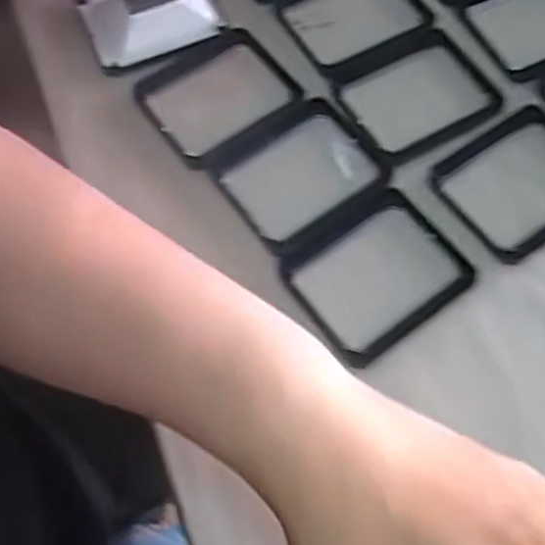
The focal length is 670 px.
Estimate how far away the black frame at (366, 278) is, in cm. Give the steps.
Opposite edges: (312, 321), (434, 227)
Physical size ≈ 7.7 cm
Size in the image = √((434 − 312)² + (321 − 227)²) = 154 px
Depth = focal length × physical size / size in the image = 670 × 7.7 / 154 = 33.5 cm
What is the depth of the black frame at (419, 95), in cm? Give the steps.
Opposite edges: (366, 134), (479, 70)
Physical size ≈ 7.4 cm
Size in the image = √((479 − 366)² + (134 − 70)²) = 130 px
Depth = focal length × physical size / size in the image = 670 × 7.4 / 130 = 38.1 cm
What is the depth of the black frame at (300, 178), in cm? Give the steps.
Opposite edges: (242, 216), (356, 136)
Physical size ≈ 7.5 cm
Size in the image = √((356 − 242)² + (216 − 136)²) = 139 px
Depth = focal length × physical size / size in the image = 670 × 7.5 / 139 = 36.2 cm
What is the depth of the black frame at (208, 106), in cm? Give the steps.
Opposite edges: (158, 129), (270, 55)
Physical size ≈ 7.7 cm
Size in the image = √((270 − 158)² + (129 − 55)²) = 134 px
Depth = focal length × physical size / size in the image = 670 × 7.7 / 134 = 38.5 cm
